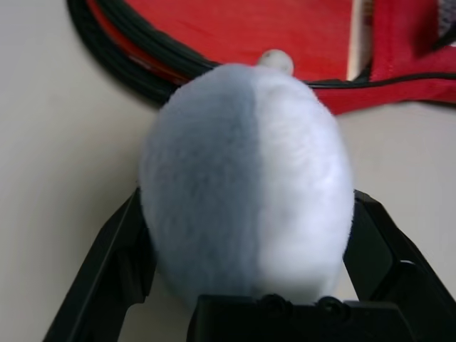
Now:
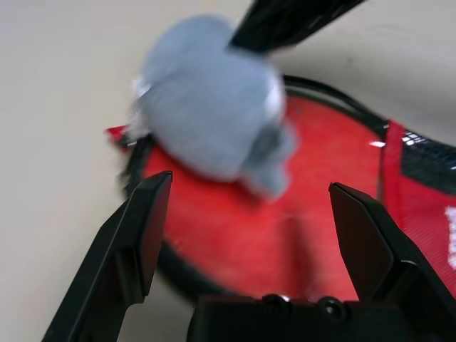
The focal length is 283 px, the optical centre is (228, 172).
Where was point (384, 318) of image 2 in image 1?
on the gripper
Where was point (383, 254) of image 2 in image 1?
on the gripper
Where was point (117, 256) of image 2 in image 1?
on the gripper
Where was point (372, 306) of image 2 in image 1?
on the gripper
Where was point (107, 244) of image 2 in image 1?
on the gripper
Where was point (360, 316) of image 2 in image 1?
on the gripper
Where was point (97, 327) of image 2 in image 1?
on the gripper
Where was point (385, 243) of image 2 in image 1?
on the gripper
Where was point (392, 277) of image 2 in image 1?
on the gripper
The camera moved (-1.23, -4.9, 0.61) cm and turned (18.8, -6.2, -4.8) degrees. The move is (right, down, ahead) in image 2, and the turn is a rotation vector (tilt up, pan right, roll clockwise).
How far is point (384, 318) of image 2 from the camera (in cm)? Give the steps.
Same point in image 1: it moves with the camera, so can't triangulate
Estimated depth ≈ 5.8 cm
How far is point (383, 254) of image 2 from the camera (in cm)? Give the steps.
Same point in image 1: it moves with the camera, so can't triangulate
Estimated depth ≈ 8.3 cm
